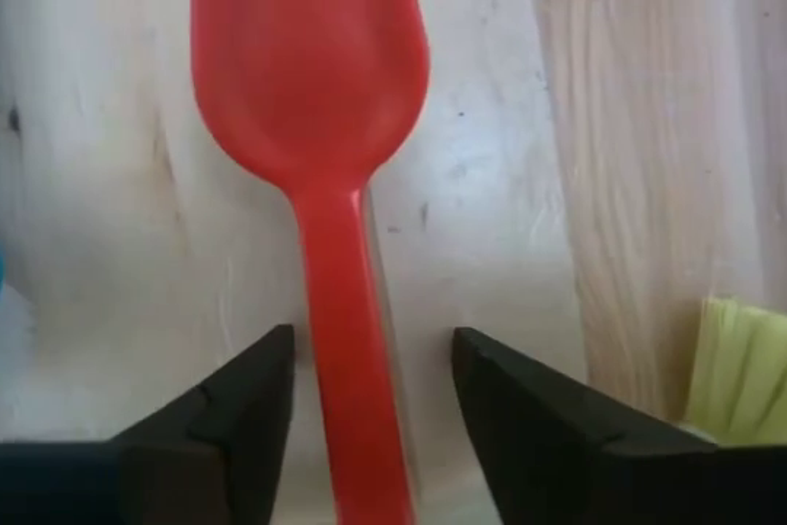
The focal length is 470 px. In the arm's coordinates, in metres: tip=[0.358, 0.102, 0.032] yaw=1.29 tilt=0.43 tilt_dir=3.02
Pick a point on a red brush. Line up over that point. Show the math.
Red brush: pixel (344, 293)
Where the gripper would land: (378, 344)
Gap right in the image ~ -0.006 m
Gap up in the image ~ 0.012 m
Image right, in the arm's axes = (cos(yaw), sin(yaw)) = (cos(1.29), sin(1.29)) = (0.277, 0.961)
Image up, in the arm's axes = (-sin(yaw), cos(yaw)) = (-0.961, 0.277)
Move = gap right * image right + gap up * image up = -0.006 * (0.277, 0.961) + 0.012 * (-0.961, 0.277) = (-0.013, -0.002) m
Target = tip + move = (0.358, 0.102) + (-0.013, -0.002) = (0.345, 0.100) m
Distance to move = sqrt((-0.013)**2 + (-0.002)**2) = 0.013 m
Lined up already (within 0.02 m)? 0.013 < 0.02, so yes
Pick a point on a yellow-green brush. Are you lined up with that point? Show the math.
Yellow-green brush: pixel (745, 366)
Where the gripper would land: (378, 344)
Gap right in the image ~ 0.078 m
Gap up in the image ~ -0.004 m
Image right, in the arm's axes = (cos(yaw), sin(yaw)) = (cos(1.29), sin(1.29)) = (0.277, 0.961)
Image up, in the arm's axes = (-sin(yaw), cos(yaw)) = (-0.961, 0.277)
Move = gap right * image right + gap up * image up = 0.078 * (0.277, 0.961) + (-0.004) * (-0.961, 0.277) = (0.025, 0.074) m
Target = tip + move = (0.358, 0.102) + (0.025, 0.074) = (0.383, 0.176) m
Distance to move = sqrt(0.025**2 + 0.074**2) = 0.078 m
Lined up (within 0.02 m)? 0.078 >= 0.02, so no
